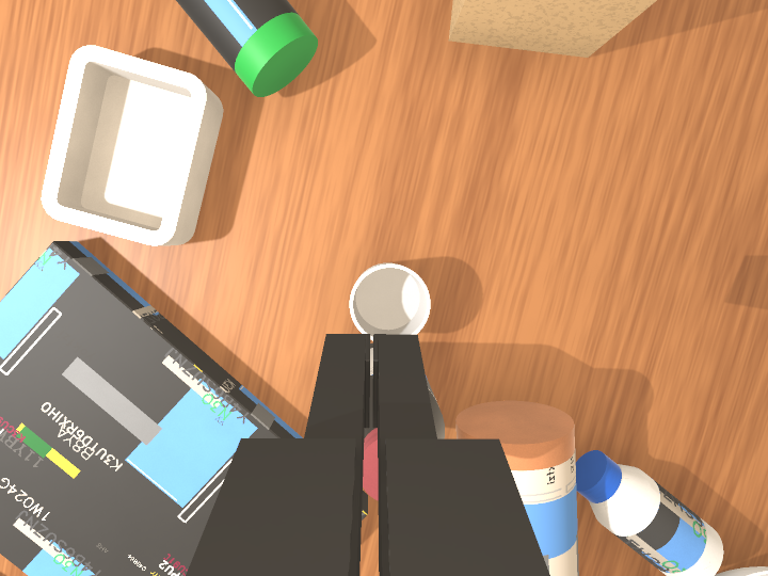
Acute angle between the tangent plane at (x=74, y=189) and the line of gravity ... 0 deg
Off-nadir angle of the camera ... 6 deg
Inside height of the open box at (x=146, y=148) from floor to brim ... 23 millimeters
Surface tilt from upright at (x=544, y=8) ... 0 deg
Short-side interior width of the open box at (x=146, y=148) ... 60 millimeters
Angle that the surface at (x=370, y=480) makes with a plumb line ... 90 deg
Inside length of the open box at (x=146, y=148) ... 83 millimeters
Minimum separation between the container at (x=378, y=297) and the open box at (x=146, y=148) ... 108 millimeters
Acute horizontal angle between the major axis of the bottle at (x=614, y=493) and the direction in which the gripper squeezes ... 38 deg
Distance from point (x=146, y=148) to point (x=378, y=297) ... 170 millimeters
